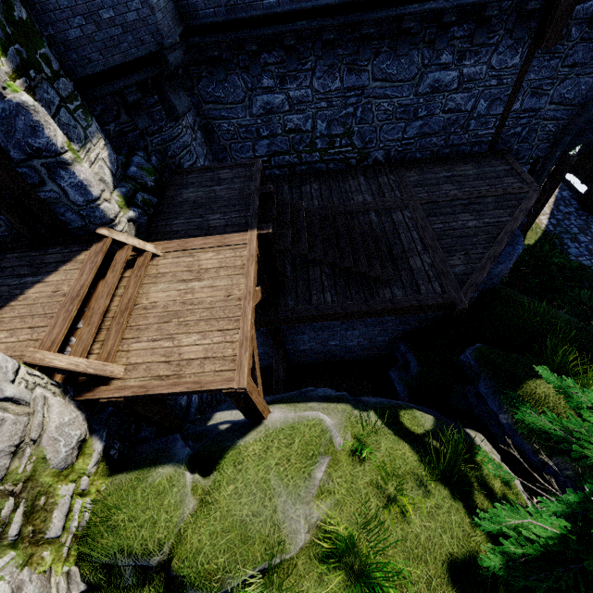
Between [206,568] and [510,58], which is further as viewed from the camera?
[510,58]

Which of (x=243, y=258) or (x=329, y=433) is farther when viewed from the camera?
(x=243, y=258)

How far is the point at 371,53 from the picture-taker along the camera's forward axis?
7.96 m

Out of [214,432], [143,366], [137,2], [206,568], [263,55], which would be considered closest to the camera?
[206,568]

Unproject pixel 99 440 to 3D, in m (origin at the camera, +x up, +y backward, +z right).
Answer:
(-2.05, -4.21, -2.80)

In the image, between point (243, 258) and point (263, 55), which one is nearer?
point (243, 258)

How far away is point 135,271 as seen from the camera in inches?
215

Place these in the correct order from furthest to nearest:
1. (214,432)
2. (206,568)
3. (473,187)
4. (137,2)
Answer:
(473,187) > (137,2) > (214,432) > (206,568)

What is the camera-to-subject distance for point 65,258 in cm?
525

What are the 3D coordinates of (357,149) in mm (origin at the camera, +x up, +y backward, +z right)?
(5050, -10195, 2087)

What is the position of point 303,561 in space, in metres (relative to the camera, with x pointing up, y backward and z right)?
(-3.35, -3.75, 0.09)

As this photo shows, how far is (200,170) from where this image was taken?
7.65 m

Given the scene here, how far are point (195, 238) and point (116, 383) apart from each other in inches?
119

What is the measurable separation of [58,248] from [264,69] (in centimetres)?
709

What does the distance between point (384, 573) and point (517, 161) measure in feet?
42.6

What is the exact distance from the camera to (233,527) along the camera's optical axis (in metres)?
3.72

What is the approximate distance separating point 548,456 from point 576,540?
2883 mm

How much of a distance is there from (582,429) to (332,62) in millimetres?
9510

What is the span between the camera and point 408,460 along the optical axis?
5.01 meters

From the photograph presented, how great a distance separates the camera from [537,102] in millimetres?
9266

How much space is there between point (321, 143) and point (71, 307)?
8.75 metres

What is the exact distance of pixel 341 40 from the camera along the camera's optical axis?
25.8 feet

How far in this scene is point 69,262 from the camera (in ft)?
16.9
